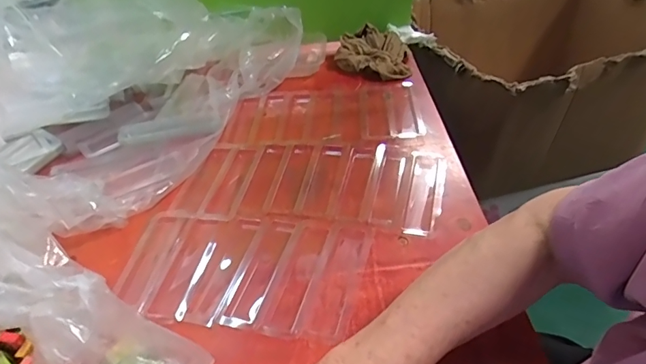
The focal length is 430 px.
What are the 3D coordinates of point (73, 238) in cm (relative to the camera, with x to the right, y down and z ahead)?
(-28.0, 6.3, 48.8)

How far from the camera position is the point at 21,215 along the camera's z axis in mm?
410

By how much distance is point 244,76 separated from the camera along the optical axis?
2.271 feet

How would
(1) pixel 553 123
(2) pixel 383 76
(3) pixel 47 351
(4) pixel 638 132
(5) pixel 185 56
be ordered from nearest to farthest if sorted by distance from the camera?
(3) pixel 47 351
(5) pixel 185 56
(2) pixel 383 76
(1) pixel 553 123
(4) pixel 638 132

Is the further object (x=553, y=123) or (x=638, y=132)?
(x=638, y=132)

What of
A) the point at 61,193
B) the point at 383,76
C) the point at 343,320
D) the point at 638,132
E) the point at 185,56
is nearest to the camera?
the point at 343,320

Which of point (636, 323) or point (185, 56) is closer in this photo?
point (636, 323)

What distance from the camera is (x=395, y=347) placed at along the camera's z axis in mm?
305

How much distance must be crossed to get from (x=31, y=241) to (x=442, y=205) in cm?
42.4

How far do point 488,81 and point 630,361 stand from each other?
558 millimetres

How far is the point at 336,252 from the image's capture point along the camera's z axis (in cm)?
45.3

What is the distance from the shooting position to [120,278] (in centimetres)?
44.9

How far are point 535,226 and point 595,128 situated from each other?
78.0 cm

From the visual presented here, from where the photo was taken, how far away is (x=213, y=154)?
1.973ft

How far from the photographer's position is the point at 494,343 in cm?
35.8

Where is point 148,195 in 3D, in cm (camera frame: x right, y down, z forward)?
(-21.3, 1.7, 53.1)

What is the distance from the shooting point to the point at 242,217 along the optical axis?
0.498 metres

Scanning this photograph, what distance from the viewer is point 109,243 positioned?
1.608ft

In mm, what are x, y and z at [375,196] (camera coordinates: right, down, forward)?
(62, 17, 512)

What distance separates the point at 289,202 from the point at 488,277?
0.829 ft

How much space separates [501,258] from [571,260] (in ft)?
0.151

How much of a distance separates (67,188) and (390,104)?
16.93 inches

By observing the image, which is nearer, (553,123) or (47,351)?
(47,351)
